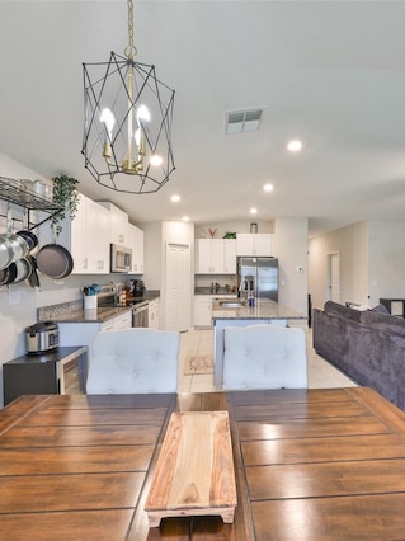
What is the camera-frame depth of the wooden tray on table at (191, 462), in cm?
85.9
